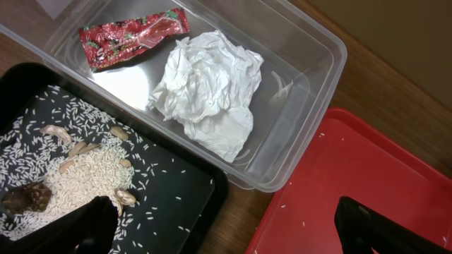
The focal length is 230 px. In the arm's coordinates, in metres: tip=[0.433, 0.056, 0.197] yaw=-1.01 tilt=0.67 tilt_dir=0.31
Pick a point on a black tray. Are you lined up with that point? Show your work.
Black tray: pixel (177, 205)
Where the gripper would land, going straight down: (194, 183)
Offset right in the image ≈ -0.021 m
Offset up in the image ≈ -0.027 m
Image right, in the arm's axes = (cos(yaw), sin(yaw)) = (cos(-1.01), sin(-1.01)) = (0.532, -0.847)
Image up, in the arm's axes = (-sin(yaw), cos(yaw)) = (0.847, 0.532)
Move = offset right × image right + offset up × image up = -0.021 × (0.532, -0.847) + (-0.027) × (0.847, 0.532) = (-0.034, 0.003) m
Target = tip + move = (0.433, 0.056) + (-0.034, 0.003) = (0.399, 0.059) m
Distance to move = √((-0.034)² + 0.003²) = 0.034 m
Lined up (within 0.02 m)? 0.034 ≥ 0.02, so no
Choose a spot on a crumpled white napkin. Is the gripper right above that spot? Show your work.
Crumpled white napkin: pixel (205, 92)
Where the gripper would land, going straight down: (194, 183)
Offset right in the image ≈ 0.008 m
Offset up in the image ≈ 0.110 m
Image right, in the arm's axes = (cos(yaw), sin(yaw)) = (cos(-1.01), sin(-1.01)) = (0.532, -0.847)
Image up, in the arm's axes = (-sin(yaw), cos(yaw)) = (0.847, 0.532)
Move = offset right × image right + offset up × image up = 0.008 × (0.532, -0.847) + 0.110 × (0.847, 0.532) = (0.097, 0.052) m
Target = tip + move = (0.433, 0.056) + (0.097, 0.052) = (0.530, 0.108) m
Distance to move = √(0.097² + 0.052²) = 0.110 m
Lined up (within 0.02 m)? 0.110 ≥ 0.02, so no
